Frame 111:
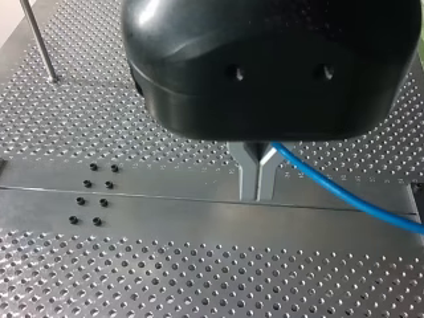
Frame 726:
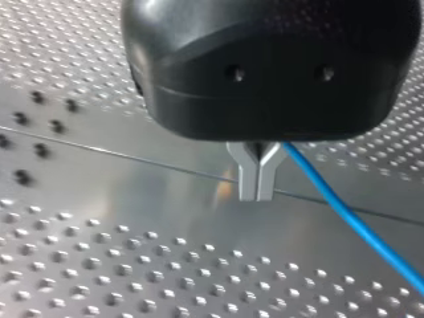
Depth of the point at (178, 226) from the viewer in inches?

11.3 in, roughly.

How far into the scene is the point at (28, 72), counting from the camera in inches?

It's 15.2 in away.

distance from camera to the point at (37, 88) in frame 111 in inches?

It's about 27.7 in away.

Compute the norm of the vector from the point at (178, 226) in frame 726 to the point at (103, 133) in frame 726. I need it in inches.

That's roughly 4.4 in.

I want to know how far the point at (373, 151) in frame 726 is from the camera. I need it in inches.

15.3 in, roughly.

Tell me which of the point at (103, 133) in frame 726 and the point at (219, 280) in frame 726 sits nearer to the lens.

The point at (219, 280) in frame 726 is in front.

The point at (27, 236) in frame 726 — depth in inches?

10.3 in.

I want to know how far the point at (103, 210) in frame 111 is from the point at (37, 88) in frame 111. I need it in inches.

Looks like 11.7 in.

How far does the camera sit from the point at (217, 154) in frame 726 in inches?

Roughly 13.7 in.

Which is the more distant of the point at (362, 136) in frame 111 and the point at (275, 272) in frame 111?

The farther one is the point at (362, 136) in frame 111.

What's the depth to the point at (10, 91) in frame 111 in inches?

Maybe 27.4 in.

